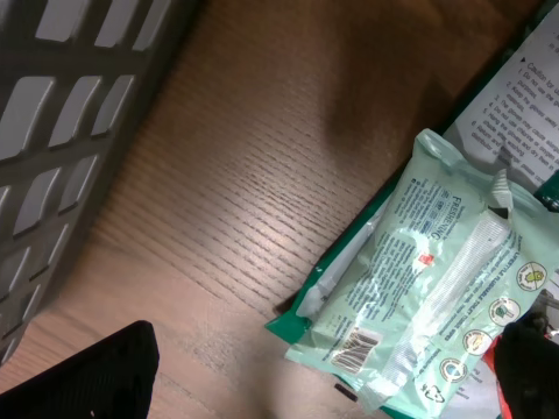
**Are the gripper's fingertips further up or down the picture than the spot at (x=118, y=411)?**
Up

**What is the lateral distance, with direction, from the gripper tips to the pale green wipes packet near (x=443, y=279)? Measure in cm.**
Right by 5.3cm

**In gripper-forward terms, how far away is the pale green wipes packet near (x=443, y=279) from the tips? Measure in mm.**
65mm

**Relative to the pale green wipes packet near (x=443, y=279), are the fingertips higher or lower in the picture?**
Lower

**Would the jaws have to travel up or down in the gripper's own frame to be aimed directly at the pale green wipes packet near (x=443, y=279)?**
Down

